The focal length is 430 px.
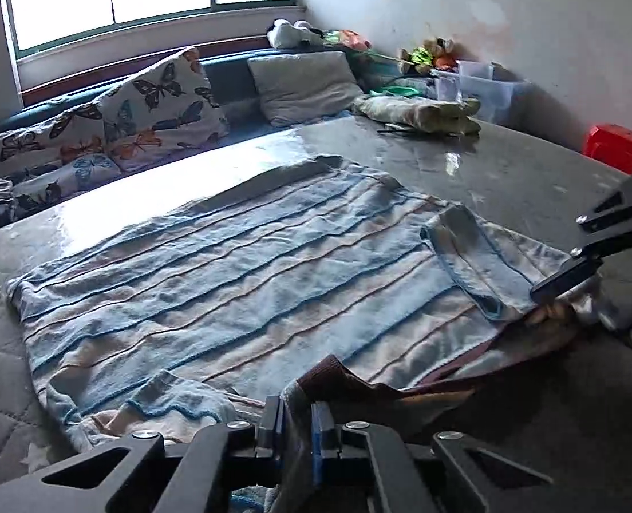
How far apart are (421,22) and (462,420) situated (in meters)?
2.496

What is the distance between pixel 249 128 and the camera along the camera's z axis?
205.3cm

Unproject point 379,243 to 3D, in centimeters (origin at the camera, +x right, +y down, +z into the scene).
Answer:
(5.8, -1.3, 39.5)

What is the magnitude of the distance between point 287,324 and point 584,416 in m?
0.210

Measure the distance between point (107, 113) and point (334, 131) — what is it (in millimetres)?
1423

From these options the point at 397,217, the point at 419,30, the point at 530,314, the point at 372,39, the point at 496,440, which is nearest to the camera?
the point at 496,440

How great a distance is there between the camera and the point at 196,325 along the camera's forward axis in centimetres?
30.5

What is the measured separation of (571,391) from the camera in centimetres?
23.0

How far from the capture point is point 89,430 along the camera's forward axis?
209 mm

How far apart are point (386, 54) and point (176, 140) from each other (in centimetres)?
146.7

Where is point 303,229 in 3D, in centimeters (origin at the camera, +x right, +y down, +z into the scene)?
(-1.3, -2.7, 42.2)

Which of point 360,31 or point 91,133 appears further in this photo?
point 360,31

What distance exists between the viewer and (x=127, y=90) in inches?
67.73

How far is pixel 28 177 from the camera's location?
57.32 inches

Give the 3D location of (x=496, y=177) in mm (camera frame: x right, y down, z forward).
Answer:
(243, -112, 538)

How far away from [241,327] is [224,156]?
407mm

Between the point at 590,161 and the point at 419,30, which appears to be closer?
the point at 590,161

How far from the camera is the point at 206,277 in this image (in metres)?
0.359

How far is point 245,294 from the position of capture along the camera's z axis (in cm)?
33.4

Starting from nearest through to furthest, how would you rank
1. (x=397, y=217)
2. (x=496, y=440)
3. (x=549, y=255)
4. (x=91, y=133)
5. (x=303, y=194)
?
(x=496, y=440)
(x=549, y=255)
(x=397, y=217)
(x=303, y=194)
(x=91, y=133)

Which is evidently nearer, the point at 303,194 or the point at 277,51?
the point at 303,194

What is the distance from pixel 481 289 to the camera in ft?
1.009

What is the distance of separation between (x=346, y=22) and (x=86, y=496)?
10.055 ft
